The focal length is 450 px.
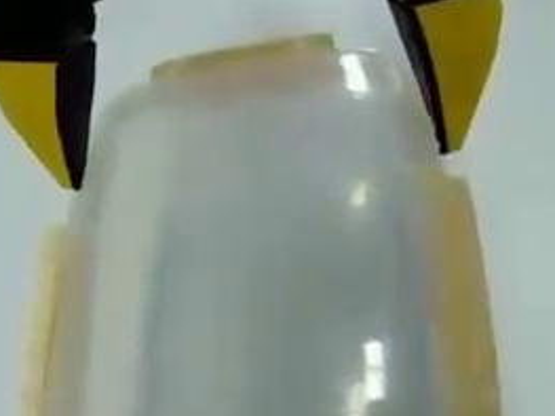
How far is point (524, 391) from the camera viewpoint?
0.136m

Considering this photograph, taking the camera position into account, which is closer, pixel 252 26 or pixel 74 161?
pixel 74 161

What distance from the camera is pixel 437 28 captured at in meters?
0.092

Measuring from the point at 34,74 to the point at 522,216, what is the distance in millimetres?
181

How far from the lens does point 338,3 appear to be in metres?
0.260

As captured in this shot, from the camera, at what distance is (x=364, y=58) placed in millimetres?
225

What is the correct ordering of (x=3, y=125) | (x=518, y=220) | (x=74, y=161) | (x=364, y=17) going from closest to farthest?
(x=74, y=161)
(x=518, y=220)
(x=364, y=17)
(x=3, y=125)

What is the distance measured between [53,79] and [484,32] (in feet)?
0.332

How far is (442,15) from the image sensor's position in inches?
3.53

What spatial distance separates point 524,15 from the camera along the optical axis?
0.763 ft

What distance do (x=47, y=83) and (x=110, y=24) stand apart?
0.242 metres

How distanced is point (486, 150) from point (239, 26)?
0.163 meters

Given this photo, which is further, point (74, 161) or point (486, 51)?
point (74, 161)

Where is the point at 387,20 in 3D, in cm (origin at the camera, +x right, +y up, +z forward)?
(6.4, 11.3, 24.4)

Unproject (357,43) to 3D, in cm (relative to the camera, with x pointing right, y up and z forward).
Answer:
(4.4, 9.3, 23.6)

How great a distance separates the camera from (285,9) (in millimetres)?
265

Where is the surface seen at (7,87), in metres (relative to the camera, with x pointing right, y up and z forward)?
(-0.068, 0.035, 0.098)

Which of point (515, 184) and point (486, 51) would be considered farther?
point (515, 184)

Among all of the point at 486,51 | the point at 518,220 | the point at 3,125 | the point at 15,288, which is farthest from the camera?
the point at 3,125

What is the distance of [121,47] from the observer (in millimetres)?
283

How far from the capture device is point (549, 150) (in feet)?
0.602

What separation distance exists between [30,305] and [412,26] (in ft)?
0.667

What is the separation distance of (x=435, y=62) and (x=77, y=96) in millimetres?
89
